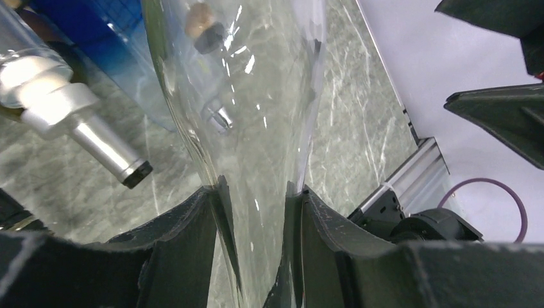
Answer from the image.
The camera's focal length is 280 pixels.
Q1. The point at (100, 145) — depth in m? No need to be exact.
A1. 0.23m

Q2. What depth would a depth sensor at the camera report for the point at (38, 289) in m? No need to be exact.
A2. 0.04m

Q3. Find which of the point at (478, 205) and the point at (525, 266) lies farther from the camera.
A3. the point at (478, 205)

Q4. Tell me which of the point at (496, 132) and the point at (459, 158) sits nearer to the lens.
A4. the point at (496, 132)

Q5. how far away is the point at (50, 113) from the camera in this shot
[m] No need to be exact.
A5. 0.13m

